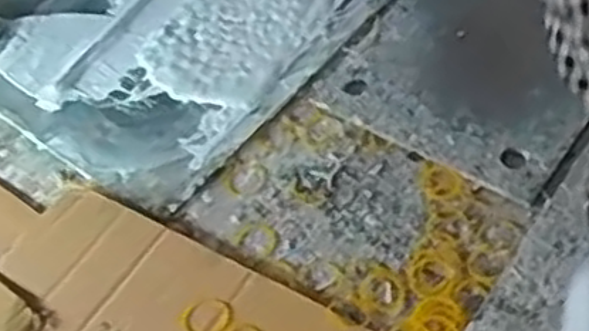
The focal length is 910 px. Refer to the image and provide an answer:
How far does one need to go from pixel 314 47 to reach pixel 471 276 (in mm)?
240

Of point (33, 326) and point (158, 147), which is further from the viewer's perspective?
point (158, 147)

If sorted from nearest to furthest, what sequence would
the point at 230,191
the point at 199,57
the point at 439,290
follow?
the point at 439,290 < the point at 230,191 < the point at 199,57

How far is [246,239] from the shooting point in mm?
645

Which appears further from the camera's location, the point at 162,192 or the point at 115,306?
the point at 162,192

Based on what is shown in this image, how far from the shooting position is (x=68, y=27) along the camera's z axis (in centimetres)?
79.0

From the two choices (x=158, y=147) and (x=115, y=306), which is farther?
(x=158, y=147)

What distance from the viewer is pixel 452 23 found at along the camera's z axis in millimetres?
717

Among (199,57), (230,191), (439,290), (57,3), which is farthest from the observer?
(57,3)

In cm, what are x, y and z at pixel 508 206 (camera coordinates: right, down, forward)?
(14.6, 2.9, 61.4)

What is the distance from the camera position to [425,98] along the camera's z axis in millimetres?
673

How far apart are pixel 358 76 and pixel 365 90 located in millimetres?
16

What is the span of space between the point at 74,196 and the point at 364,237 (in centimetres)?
21.4

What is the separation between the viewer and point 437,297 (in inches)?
22.85

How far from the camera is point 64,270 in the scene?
0.634 meters

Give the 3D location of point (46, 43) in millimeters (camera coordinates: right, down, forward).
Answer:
(-202, -101, 778)

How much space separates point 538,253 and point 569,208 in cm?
3.9

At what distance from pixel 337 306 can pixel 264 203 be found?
0.331ft

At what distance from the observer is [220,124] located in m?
0.701

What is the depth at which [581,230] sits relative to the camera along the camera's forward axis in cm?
57.5

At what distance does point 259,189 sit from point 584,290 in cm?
24.7

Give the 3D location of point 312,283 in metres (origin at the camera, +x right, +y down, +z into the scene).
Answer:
(0.013, 0.077, 0.610)

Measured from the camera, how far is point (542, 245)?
0.577m
